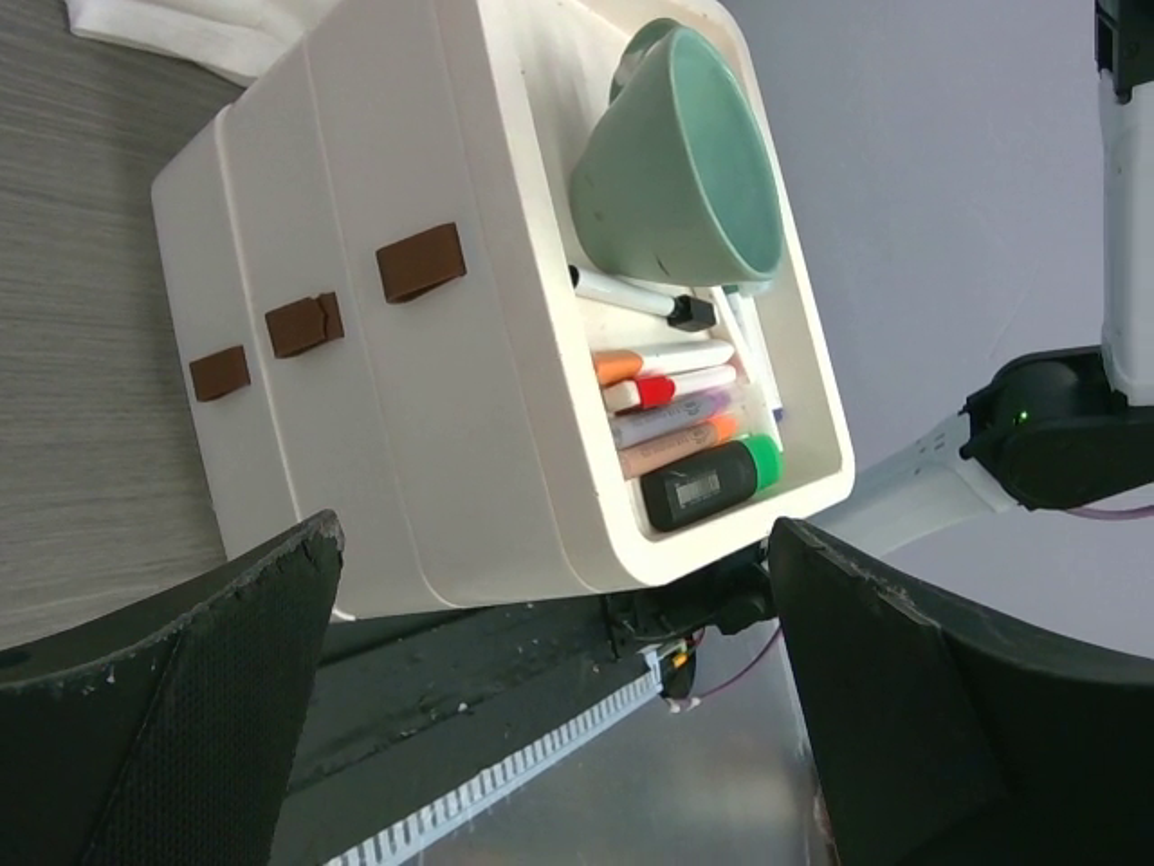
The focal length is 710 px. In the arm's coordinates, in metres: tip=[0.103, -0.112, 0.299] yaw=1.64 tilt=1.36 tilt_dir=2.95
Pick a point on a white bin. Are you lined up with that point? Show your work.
White bin: at (446, 424)
Spot straight below the gripper: (72, 621)
Offset right in the picture: about 0.054 m
Offset up in the picture: about 0.065 m
Picture right, in the arm's axes = (cos(yaw), sin(yaw)) = (cos(1.64), sin(1.64)) = (-0.069, 0.998)
Picture up, in the arm's axes = (-sin(yaw), cos(yaw)) = (-0.998, -0.069)
Move = offset right * picture right + offset up * picture up = 0.054 * (-0.069, 0.998) + 0.065 * (-0.998, -0.069) = (-0.069, 0.049) m
New position = tip + move = (0.103, -0.112) + (-0.069, 0.049) = (0.034, -0.063) m
Distance to move = sqrt((-0.069)^2 + 0.049^2) = 0.085 m
Lined up (within 0.02 m)? 0.085 >= 0.02, so no
